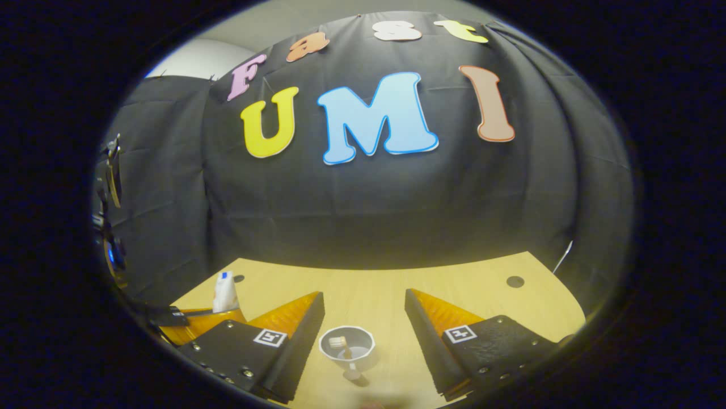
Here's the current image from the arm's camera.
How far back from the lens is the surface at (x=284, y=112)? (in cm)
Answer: It's about 58.4 cm away.
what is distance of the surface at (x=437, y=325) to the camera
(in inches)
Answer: Roughly 3.2 in from the viewpoint.
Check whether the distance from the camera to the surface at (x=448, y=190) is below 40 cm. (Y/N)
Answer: N
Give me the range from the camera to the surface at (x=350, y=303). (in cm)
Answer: 41.5 cm or so.
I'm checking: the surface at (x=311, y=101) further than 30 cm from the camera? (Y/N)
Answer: Y
